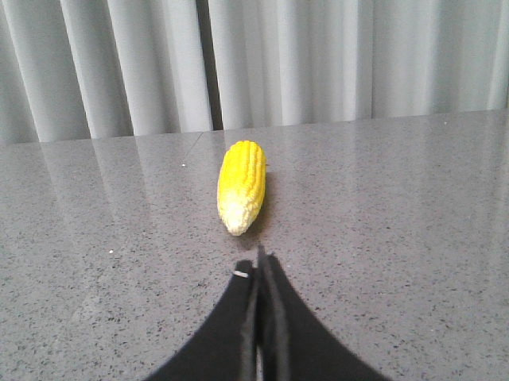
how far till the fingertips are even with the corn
9.2 inches
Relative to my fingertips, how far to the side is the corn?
Left 0.6 inches
